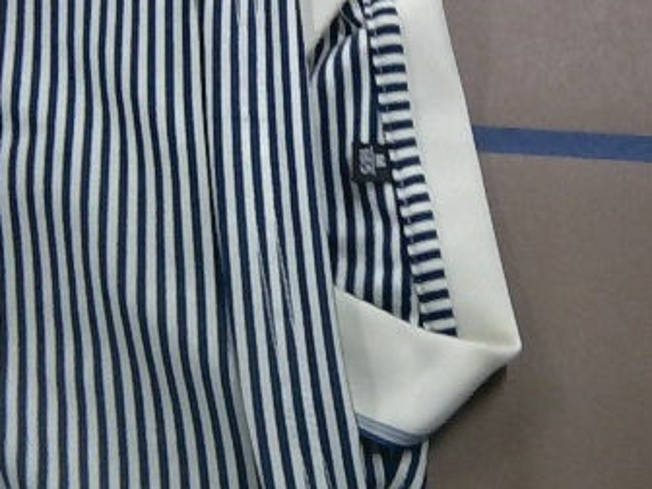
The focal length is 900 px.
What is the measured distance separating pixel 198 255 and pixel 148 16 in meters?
0.092

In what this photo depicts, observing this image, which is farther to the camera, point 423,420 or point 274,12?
point 274,12

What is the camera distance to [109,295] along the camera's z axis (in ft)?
0.990

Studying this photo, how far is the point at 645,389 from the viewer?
0.297 m

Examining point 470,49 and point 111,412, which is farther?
point 470,49

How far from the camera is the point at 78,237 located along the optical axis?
0.999 ft

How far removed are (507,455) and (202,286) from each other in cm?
11.5

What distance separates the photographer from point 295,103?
305 mm

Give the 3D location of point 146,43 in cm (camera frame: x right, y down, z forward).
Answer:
(-6.4, -7.2, 32.1)

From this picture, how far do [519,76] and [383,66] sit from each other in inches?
2.02

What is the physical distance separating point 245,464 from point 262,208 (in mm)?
82

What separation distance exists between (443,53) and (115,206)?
0.411 feet

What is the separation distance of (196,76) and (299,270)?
0.081 meters

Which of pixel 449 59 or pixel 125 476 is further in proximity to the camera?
pixel 449 59

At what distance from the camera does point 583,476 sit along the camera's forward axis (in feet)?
0.963

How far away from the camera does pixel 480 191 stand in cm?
31.1

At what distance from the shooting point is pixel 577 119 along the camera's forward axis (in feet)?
1.038

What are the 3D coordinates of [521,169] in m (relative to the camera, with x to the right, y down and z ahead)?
(0.070, -0.027, 0.316)

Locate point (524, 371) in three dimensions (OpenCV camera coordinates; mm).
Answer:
(67, 43, 302)

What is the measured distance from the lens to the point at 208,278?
30.2 cm

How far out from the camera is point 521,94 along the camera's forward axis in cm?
32.0
